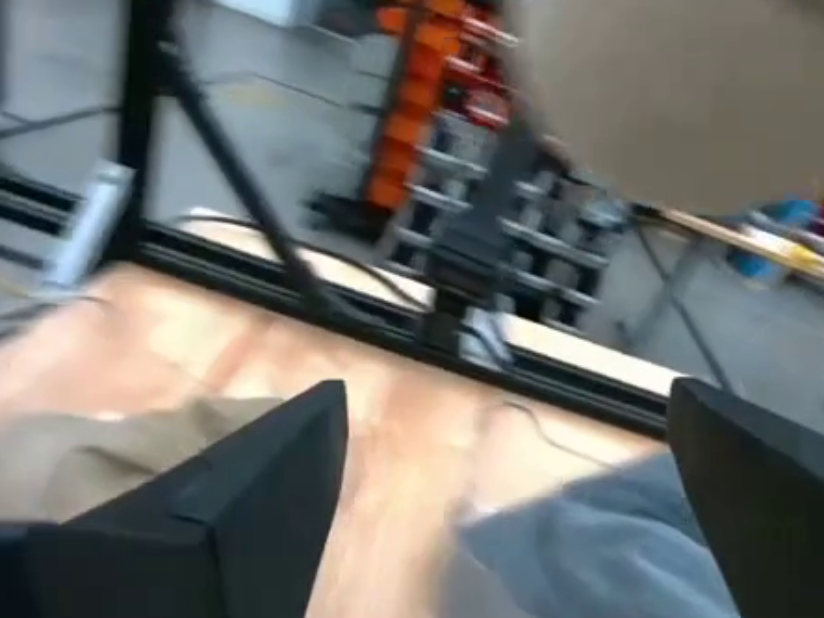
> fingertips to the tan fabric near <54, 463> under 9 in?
Nope.
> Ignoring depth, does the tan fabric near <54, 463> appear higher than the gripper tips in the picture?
Nope.
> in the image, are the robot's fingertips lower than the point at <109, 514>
Nope.
